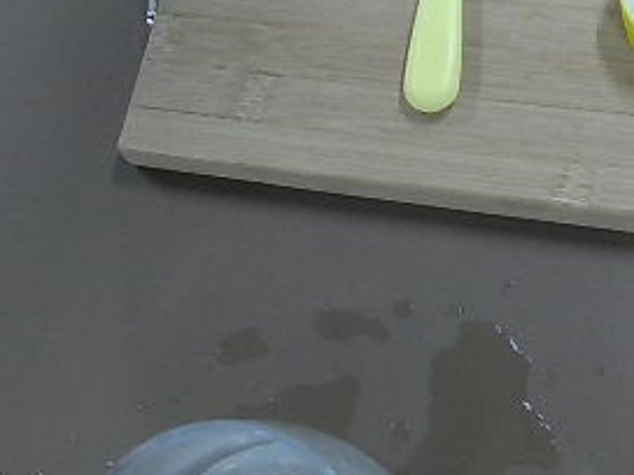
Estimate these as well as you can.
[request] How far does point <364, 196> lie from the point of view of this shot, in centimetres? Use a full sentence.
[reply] The estimated depth of point <364, 196> from the camera is 43.0 cm.
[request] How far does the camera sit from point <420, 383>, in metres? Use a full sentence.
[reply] Looking through the camera, point <420, 383> is about 0.406 m away.
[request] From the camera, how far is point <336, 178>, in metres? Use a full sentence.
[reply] Measured from the camera, point <336, 178> is 0.425 m away.
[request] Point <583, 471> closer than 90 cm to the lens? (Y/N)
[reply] Y
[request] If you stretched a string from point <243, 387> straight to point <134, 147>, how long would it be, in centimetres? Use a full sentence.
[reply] The real-world distance between point <243, 387> and point <134, 147> is approximately 10.9 cm.
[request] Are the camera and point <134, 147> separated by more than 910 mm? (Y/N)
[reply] N
